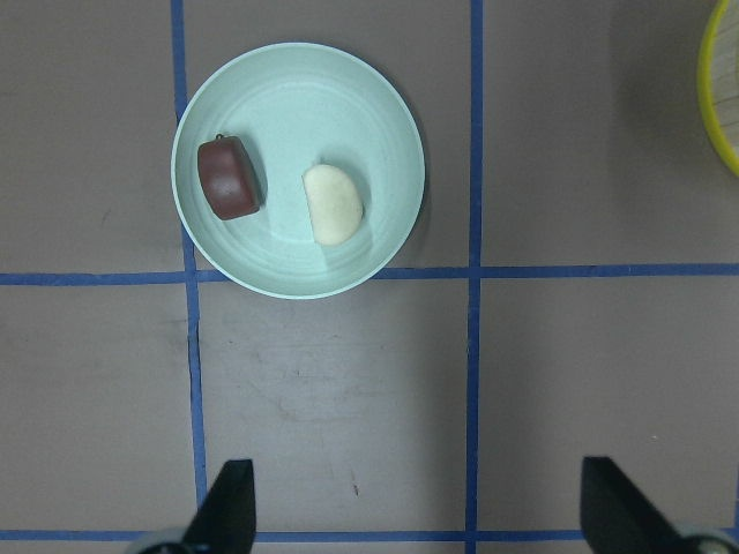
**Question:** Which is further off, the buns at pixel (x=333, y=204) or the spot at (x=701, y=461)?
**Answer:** spot at (x=701, y=461)

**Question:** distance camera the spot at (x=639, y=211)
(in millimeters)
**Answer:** 445

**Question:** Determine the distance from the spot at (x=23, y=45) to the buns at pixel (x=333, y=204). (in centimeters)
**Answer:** 29.3

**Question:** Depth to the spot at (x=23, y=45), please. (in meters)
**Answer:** 0.437

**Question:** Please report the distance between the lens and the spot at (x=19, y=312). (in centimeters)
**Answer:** 46.4

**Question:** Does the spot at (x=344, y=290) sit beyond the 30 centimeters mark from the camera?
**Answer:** yes

